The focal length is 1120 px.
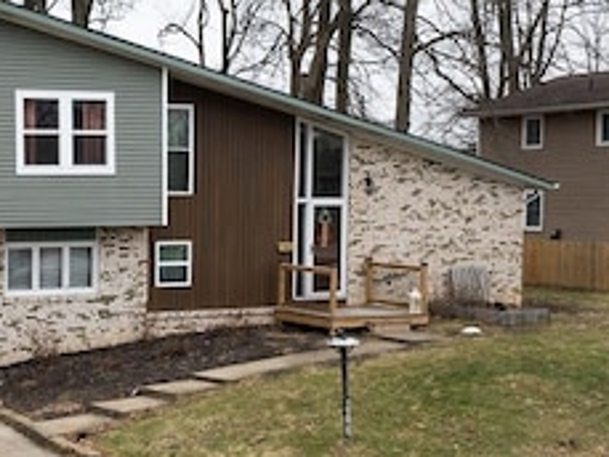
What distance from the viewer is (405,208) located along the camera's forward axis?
21.1 metres

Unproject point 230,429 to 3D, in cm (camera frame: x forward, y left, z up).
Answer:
(1288, 85, -231)

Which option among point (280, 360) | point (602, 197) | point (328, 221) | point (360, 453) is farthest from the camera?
point (602, 197)

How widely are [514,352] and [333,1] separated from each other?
1590 cm

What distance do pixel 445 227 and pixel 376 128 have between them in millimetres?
2410

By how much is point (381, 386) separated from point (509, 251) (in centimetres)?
842

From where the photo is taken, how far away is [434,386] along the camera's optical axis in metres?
14.2

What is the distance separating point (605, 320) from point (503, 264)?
7.22ft

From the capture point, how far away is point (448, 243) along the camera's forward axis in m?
21.4

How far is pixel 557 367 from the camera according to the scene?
15092mm

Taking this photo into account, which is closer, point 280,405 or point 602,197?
point 280,405

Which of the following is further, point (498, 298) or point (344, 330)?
point (498, 298)

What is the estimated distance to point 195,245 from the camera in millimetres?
19156

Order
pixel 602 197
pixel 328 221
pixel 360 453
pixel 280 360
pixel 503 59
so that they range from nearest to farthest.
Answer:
pixel 360 453 < pixel 280 360 < pixel 328 221 < pixel 602 197 < pixel 503 59

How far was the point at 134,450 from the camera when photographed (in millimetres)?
12472

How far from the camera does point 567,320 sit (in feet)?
67.4

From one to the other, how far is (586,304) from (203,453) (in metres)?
13.2

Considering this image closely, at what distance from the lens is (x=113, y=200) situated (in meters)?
17.5

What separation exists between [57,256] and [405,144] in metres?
6.81

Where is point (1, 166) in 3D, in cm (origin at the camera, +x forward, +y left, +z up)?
(1650, 454, 96)

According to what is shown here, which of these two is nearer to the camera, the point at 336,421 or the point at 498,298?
the point at 336,421

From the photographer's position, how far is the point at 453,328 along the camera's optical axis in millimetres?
19229

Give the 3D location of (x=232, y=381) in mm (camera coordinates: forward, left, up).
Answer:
(15227, 969, -2072)
